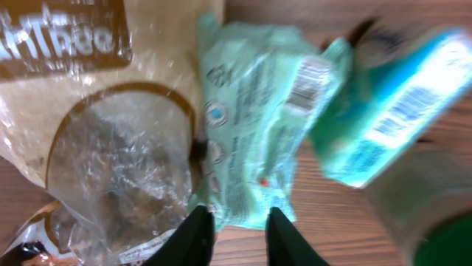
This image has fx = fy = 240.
Operator: Which side should I shove the barcode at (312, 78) from, left or right, so it slides out of the frame across the more distant side edge?
Robot: Right
Operator: Suppose the image is cut in two down the middle and only the left piece is saved. Is the barcode in the saved piece?
Robot: No
